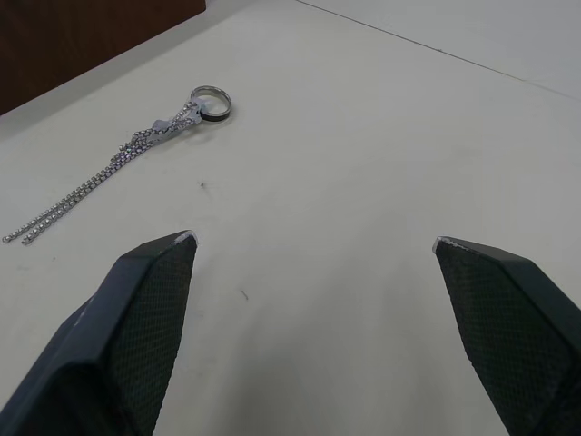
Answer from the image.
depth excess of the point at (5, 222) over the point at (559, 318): 3.1 inches.
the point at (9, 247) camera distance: 5.2 inches.
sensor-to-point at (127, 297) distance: 2.5 inches.
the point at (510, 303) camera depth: 2.7 inches.
